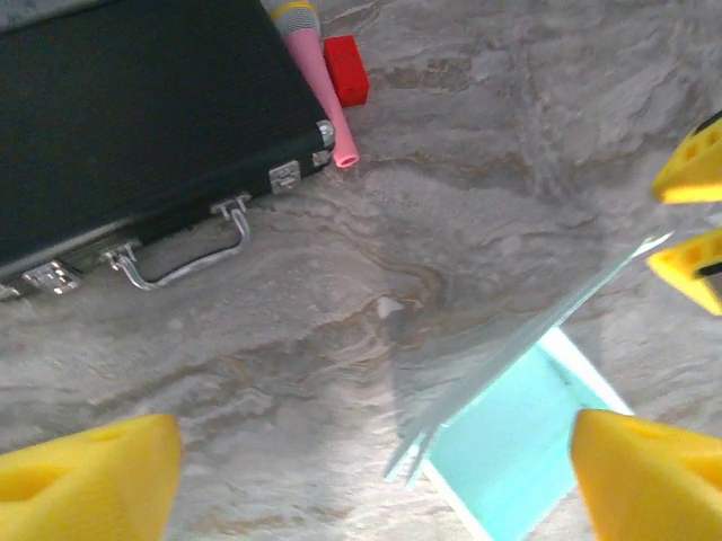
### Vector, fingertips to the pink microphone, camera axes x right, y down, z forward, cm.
(-6.8, -27.3, 31.9)

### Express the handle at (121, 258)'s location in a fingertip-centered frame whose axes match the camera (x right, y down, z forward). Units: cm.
(-19.5, -4.5, 25.4)

